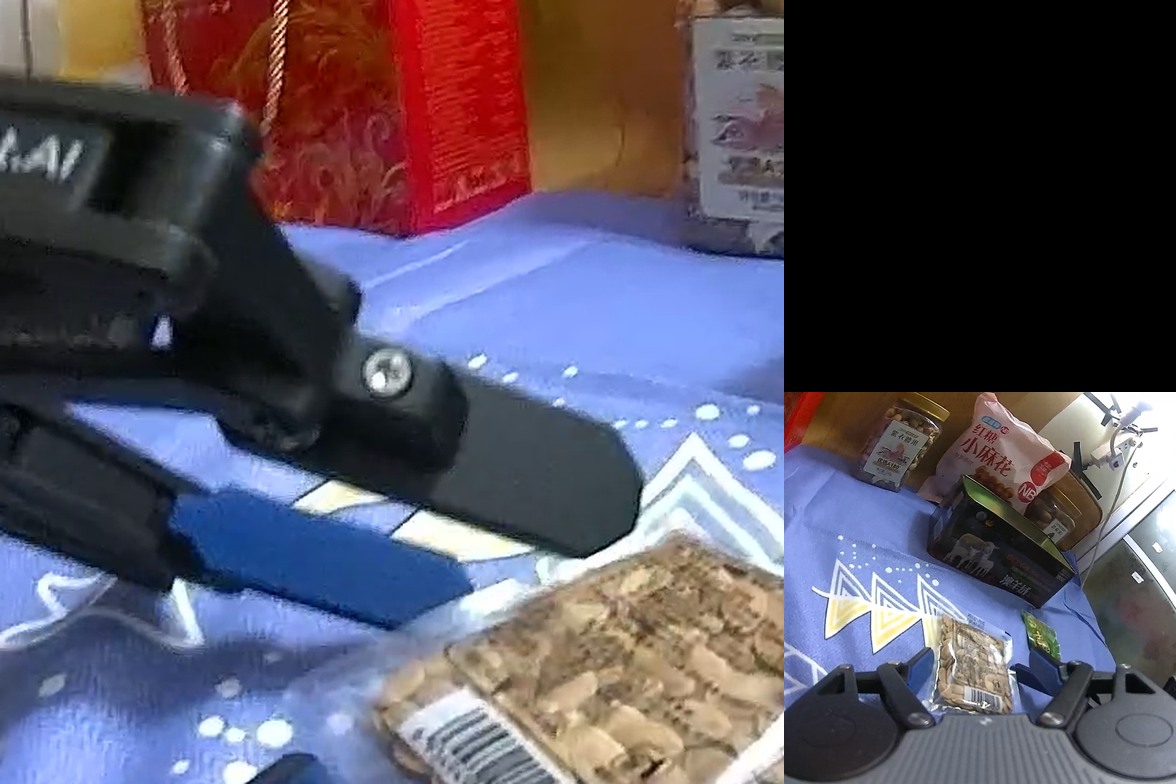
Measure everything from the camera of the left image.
The z-distance from the camera to the spot at <133, 696> is 8 in.
Taking the spot at <691, 346> as the reference, the red gift box near <337, 30> is farther away by 7 in.
From the viewpoint, the spot at <566, 245> is farther than the spot at <273, 614> by approximately 9 in.
From the viewpoint of this photo, the spot at <197, 391> is 4 in away.
The estimated distance from the spot at <197, 391> to the red gift box near <337, 30> is 16 in.
